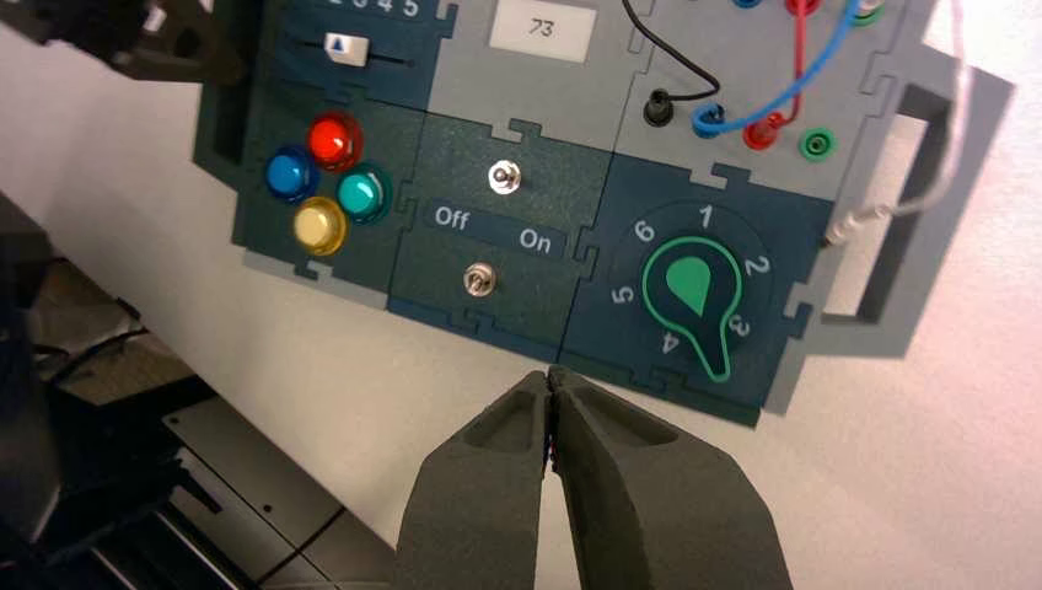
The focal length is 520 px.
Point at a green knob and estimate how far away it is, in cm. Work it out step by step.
Position in the image: (694, 289)
Edge pixels: (644, 299), (734, 312)
Size in pixels = √((734 - 644)² + (312 - 299)²) = 91 px
True size ≈ 3.8 cm
Distance from the camera = focal length × true size / size in pixels = 520 × 3.8 / 91 = 21.7 cm
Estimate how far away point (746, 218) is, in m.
0.236
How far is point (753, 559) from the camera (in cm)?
6.9
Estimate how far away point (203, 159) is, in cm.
31.3
